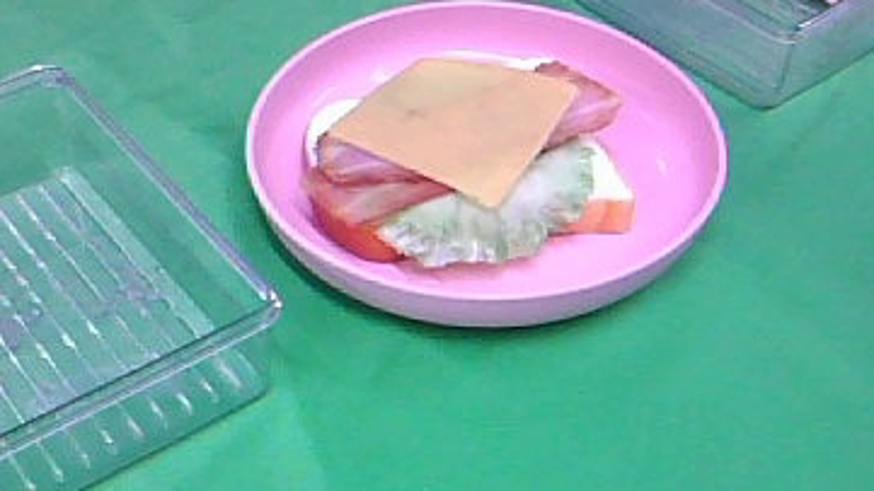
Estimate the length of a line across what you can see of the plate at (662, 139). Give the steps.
Actual size: about 20.7 cm
Edges: (248, 163), (725, 163)
Size in pixels = 725 - 248 = 477 px
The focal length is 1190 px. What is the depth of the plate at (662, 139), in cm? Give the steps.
Depth = focal length * actual size / size in pixels = 1190 * 20.7 / 477 = 51.6 cm
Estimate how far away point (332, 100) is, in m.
0.572
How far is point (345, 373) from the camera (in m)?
0.478
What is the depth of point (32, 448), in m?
0.409
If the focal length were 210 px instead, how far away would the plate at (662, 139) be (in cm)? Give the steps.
Depth = focal length * actual size / size in pixels = 210 * 20.7 / 477 = 9.1 cm
